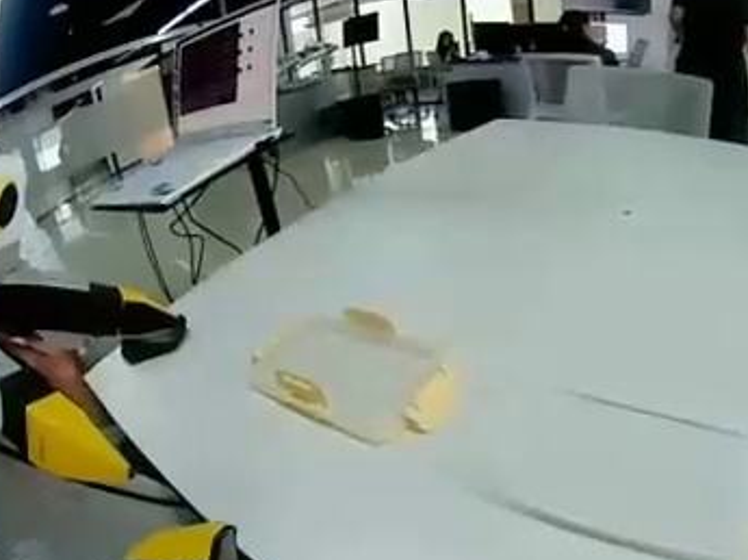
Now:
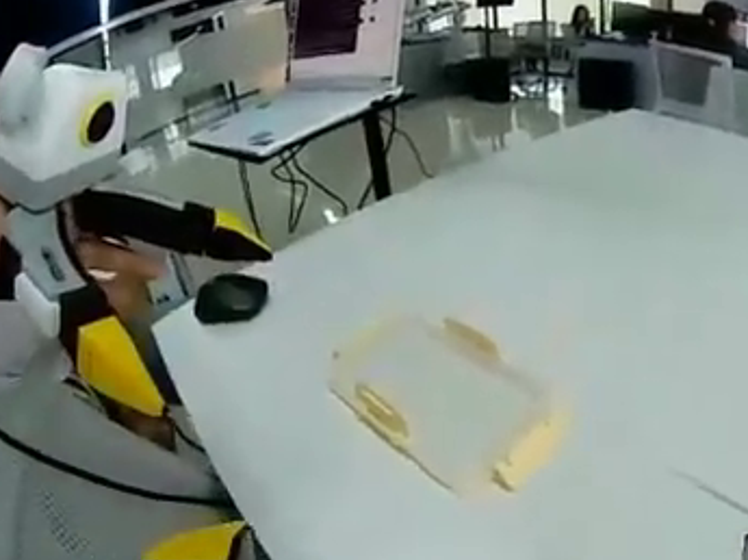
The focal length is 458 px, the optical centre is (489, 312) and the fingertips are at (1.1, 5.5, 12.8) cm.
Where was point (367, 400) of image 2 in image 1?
[288, 384]
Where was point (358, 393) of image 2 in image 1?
[279, 381]
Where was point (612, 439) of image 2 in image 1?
[507, 377]
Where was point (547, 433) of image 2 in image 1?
[447, 382]
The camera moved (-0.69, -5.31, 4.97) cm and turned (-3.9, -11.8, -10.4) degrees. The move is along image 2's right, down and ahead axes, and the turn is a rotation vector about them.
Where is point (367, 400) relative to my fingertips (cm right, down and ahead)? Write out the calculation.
Match in image 1: (288, 384)
Lens distortion: large, but it mostly cancels out here
Without the rotation = (288, 384) rotated by (3.9, 11.8, 10.4) degrees = (387, 322)
Shift in y = 322 - 400 = -78 px
Pixels from centre = 322 - 312 = 10 px
Depth = (focal length * move down - pixels from centre * move ahead) / shift = (458 * (-5.31) - 10 * 4.97) / (-78) = (-2431.98 - 49.7) / (-78) = -2481.68 / (-78) = 31.8 cm
Right of the camera: about -8.8 cm
Down from the camera: about 6.4 cm
From the fingertips = (right, down, depth) - fingertips = (-8.8, 6.4, 31.8) - (1.1, 5.5, 12.8) = (-9.9, 0.9, 19.0) cm
Between the fingers? no
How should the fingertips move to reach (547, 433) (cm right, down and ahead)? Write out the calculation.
Match in image 1: (447, 382)
Lens distortion: small
Without the rotation = (447, 382) rotated by (3.9, 11.8, 10.4) degrees = (532, 350)
Shift in y = 350 - 433 = -83 px
Pixels from centre = 350 - 312 = 38 px
Depth = (focal length * move down - pixels from centre * move ahead) / shift = (458 * (-5.31) - 38 * 4.97) / (-83) = (-2431.98 - 188.86) / (-83) = -2620.84 / (-83) = 31.6 cm
Right of the camera: about 4.1 cm
Down from the camera: about 8.6 cm
From the fingertips = (right, down, depth) - fingertips = (4.1, 8.6, 31.6) - (1.1, 5.5, 12.8) = (3.0, 3.1, 18.8) cm
Between the fingers? no
